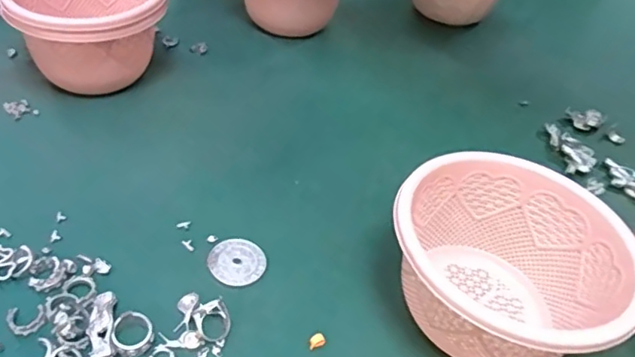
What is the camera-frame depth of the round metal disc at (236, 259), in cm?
41.4
